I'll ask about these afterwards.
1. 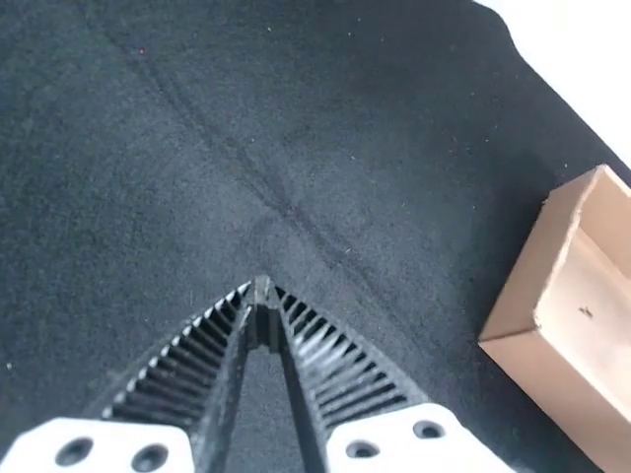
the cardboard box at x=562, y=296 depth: 26.7 cm
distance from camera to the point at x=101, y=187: 17.4 cm
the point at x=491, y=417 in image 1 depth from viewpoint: 21.1 cm
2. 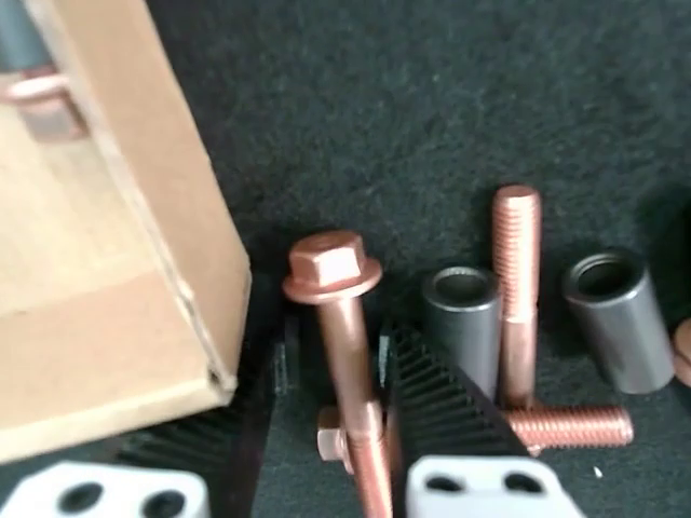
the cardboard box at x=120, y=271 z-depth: 11.5 cm
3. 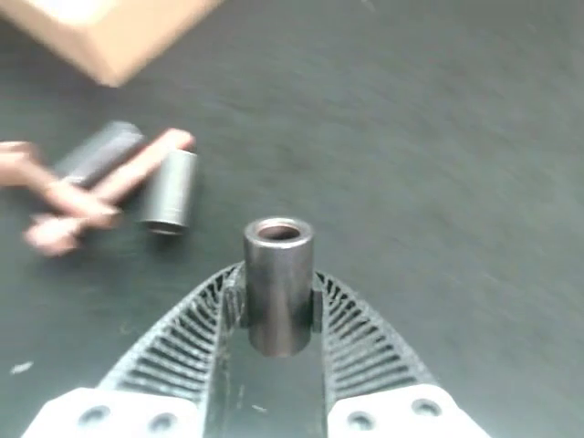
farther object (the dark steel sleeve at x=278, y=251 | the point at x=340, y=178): the point at x=340, y=178
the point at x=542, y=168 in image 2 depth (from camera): 10.3 cm
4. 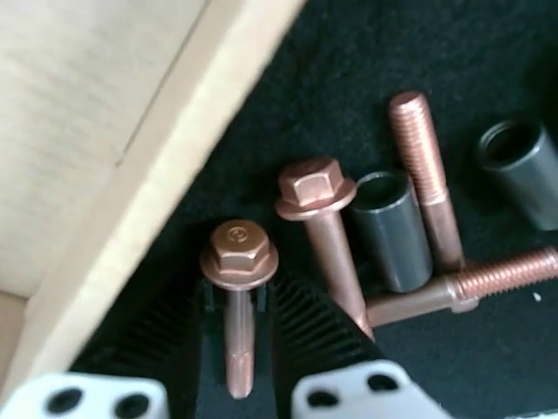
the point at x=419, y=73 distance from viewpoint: 9.5 cm
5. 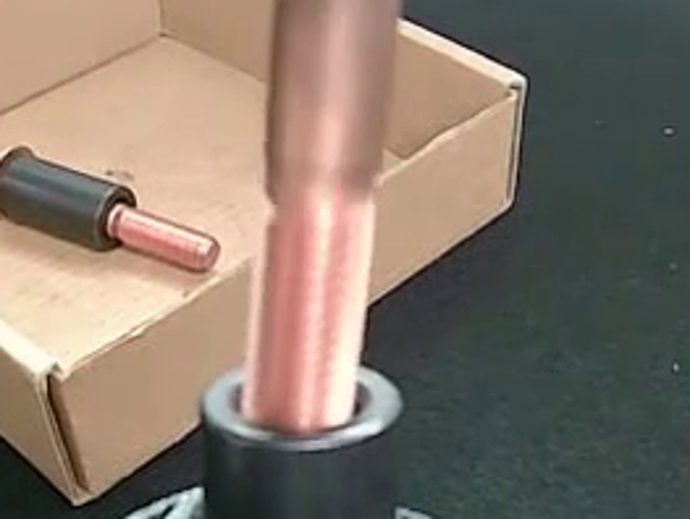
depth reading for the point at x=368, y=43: 10.3 cm
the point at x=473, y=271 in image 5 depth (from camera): 34.2 cm
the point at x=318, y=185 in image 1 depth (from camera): 22.0 cm
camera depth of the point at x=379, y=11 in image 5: 10.2 cm
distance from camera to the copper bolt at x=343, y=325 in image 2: 10.7 cm
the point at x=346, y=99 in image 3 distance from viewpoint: 22.1 cm
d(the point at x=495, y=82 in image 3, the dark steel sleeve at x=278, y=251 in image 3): 18.0 cm
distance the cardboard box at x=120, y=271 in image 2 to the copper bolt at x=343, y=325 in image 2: 5.4 cm
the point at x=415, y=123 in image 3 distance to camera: 21.2 cm
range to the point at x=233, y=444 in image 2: 8.4 cm
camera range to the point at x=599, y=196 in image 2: 10.7 cm
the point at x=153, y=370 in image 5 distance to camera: 27.2 cm
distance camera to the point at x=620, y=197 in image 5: 36.8 cm
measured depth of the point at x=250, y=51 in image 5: 41.2 cm
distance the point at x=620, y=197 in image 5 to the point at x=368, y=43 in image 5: 27.7 cm
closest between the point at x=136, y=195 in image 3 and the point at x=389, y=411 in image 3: the point at x=389, y=411 in image 3
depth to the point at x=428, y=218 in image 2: 10.9 cm
